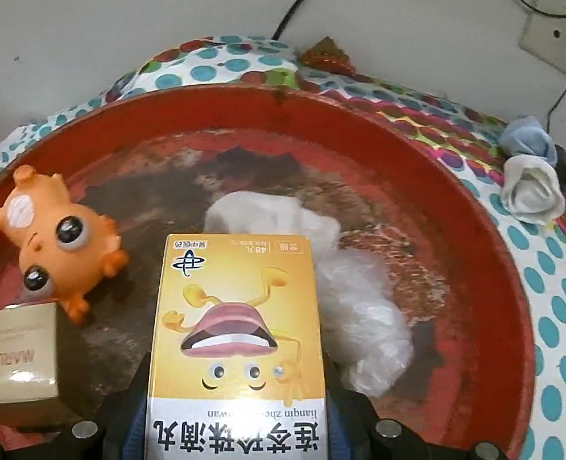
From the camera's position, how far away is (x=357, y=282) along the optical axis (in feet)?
0.47

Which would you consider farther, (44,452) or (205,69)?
(205,69)

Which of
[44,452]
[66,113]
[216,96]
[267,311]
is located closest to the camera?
[44,452]

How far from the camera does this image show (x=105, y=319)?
155mm

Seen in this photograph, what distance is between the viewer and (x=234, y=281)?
0.11 meters

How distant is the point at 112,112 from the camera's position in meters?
0.22

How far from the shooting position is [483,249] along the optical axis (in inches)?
7.33

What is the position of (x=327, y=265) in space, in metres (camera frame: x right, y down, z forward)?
(0.020, 0.015, 0.153)

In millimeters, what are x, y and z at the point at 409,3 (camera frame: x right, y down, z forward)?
(151, -261, 323)

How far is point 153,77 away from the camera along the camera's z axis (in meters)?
0.29

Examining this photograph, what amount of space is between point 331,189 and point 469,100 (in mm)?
296

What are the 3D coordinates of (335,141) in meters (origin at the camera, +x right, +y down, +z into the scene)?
(0.041, -0.068, 0.261)

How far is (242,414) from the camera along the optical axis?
0.08 metres

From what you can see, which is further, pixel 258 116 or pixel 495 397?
pixel 258 116

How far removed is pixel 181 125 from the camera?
25.8 centimetres

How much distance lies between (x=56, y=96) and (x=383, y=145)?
0.54 metres

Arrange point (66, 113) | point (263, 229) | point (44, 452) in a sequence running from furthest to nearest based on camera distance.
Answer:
point (66, 113) > point (263, 229) > point (44, 452)

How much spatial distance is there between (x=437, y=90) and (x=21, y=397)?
19.07 inches

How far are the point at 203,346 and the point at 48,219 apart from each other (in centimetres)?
10.5

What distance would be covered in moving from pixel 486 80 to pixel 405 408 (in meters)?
0.41

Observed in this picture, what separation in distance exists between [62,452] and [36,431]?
9.2 centimetres

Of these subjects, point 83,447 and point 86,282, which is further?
point 86,282

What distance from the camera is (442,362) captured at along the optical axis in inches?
6.46
